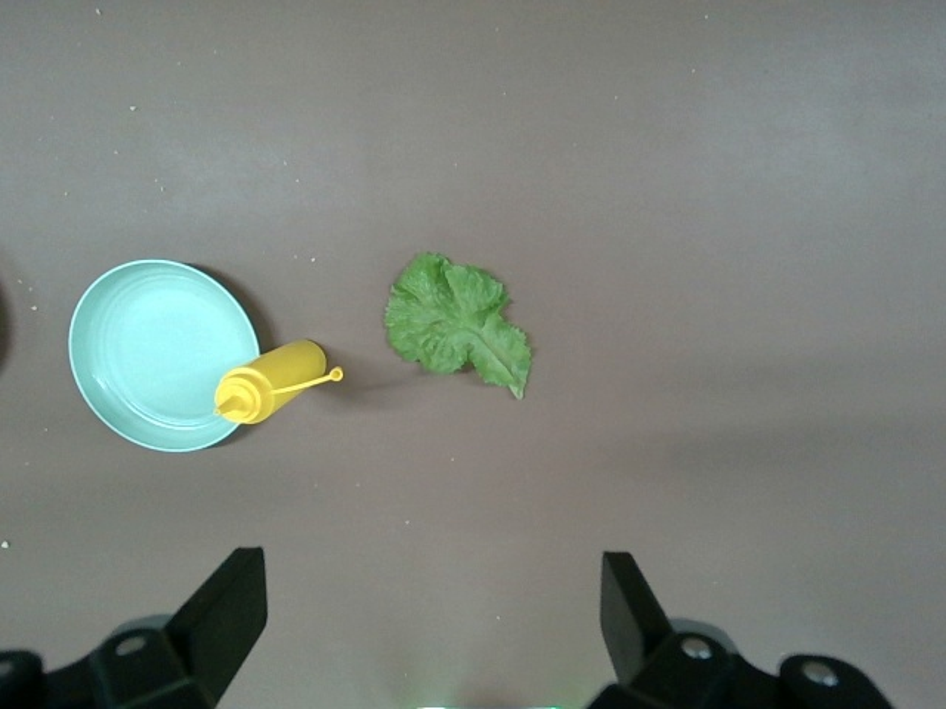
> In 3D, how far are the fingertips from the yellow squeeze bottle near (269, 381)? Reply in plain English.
roughly 332 mm
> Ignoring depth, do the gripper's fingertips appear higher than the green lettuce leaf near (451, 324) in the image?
No.
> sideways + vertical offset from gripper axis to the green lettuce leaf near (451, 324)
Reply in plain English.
To line the gripper up with the green lettuce leaf near (451, 324) in its own frame, it should move 10 mm to the left and 45 mm up.
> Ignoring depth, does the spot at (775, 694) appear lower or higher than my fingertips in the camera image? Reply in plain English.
In the camera image, the spot at (775, 694) appears lower than the fingertips.
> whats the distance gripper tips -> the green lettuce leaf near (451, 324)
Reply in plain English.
The fingertips are 411 mm from the green lettuce leaf near (451, 324).
